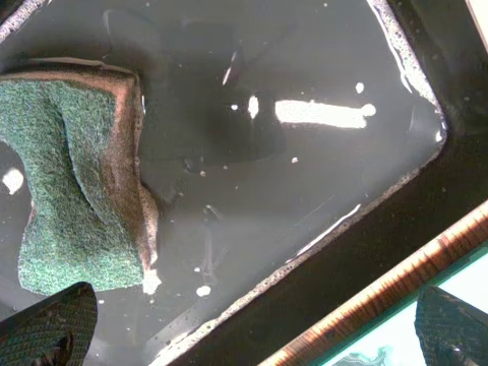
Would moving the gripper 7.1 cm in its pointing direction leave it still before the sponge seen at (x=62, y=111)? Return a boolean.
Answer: False
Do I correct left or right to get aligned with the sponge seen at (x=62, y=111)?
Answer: Left
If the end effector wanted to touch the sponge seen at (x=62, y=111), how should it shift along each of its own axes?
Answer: Left 7.2 cm, up 4.3 cm, forward 5.1 cm
